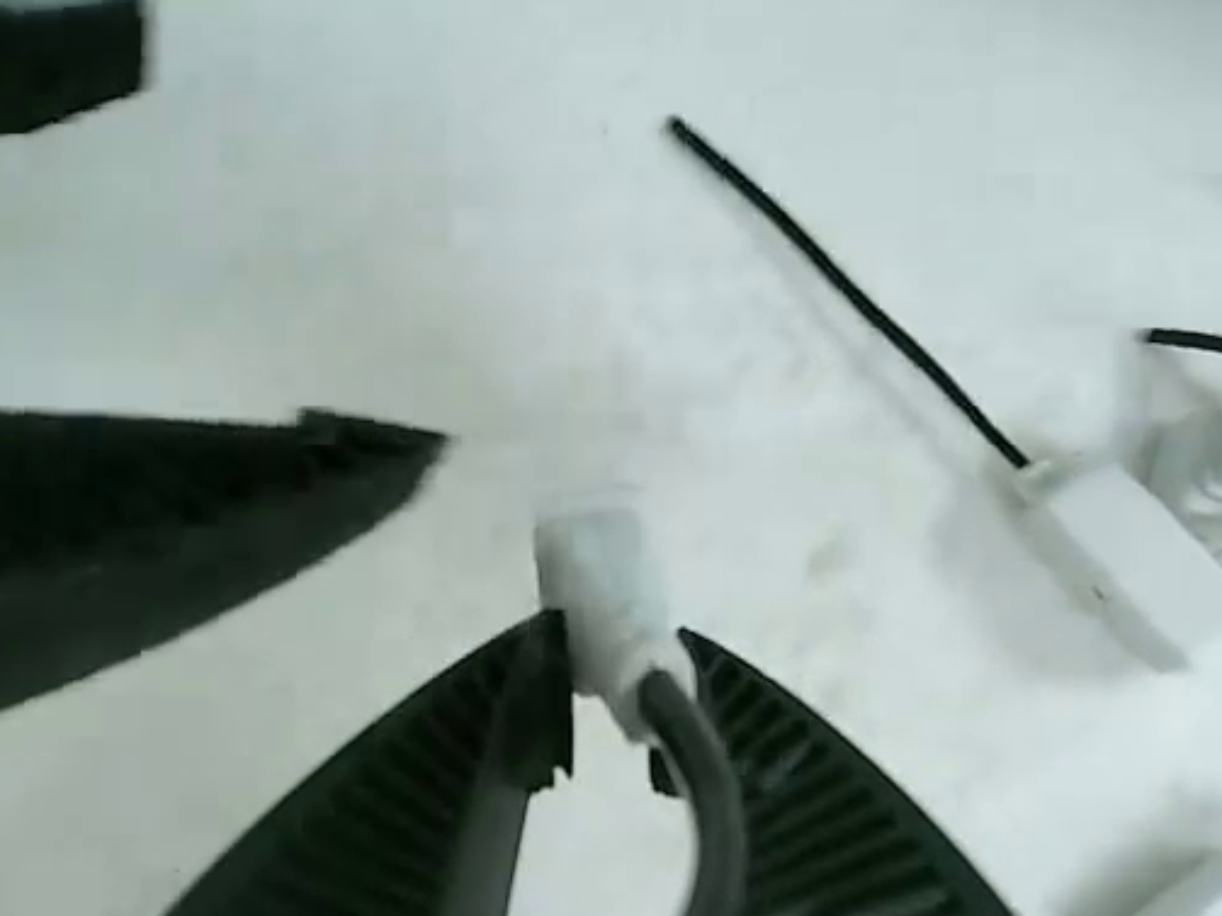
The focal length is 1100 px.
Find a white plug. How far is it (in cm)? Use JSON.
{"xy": [598, 579], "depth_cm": 13.4}
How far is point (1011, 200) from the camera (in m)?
0.29
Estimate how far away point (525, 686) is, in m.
0.12
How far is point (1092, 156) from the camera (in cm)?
30.0
